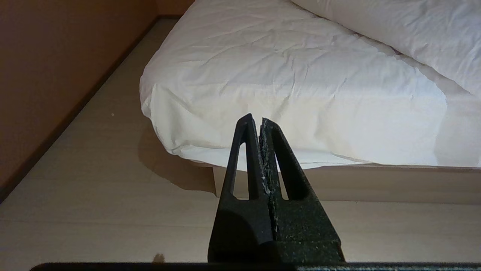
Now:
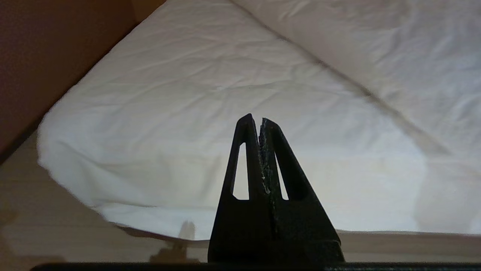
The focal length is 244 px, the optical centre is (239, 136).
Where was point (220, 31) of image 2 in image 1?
[265, 12]
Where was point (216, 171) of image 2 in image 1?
[283, 109]
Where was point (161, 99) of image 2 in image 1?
[237, 57]
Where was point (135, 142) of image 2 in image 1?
[221, 87]
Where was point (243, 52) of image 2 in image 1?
[289, 26]
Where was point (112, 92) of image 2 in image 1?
[196, 52]
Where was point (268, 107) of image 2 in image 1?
[323, 61]
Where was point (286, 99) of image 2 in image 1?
[335, 56]
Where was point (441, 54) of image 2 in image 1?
[461, 15]
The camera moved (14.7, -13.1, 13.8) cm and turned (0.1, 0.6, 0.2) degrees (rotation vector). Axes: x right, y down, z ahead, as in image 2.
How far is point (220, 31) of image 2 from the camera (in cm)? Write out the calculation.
In image 1: (265, 12)
Lens distortion: small
With the camera's turn undone = (265, 12) rotated by (-0.1, -0.6, -0.2) degrees = (262, 13)
Shift in x = 262 - 220 = 42 px
Pixels from centre = 262 - 239 = 23 px
Depth = (focal length * move right - pixels from centre * move ahead) / shift = (244 * 14.7 - 23 * 13.8) / 42 = (3586.8 - 317.4) / 42 = 3269.4 / 42 = 77.8 cm
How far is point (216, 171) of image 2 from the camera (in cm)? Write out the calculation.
In image 1: (283, 109)
Lens distortion: small
With the camera's turn undone = (283, 109) rotated by (-0.1, -0.6, -0.2) degrees = (280, 109)
Shift in x = 280 - 216 = 64 px
Pixels from centre = 280 - 239 = 41 px
Depth = (focal length * move right - pixels from centre * move ahead) / shift = (244 * 14.7 - 41 * 13.8) / 64 = (3586.8 - 565.8) / 64 = 3021 / 64 = 47.2 cm
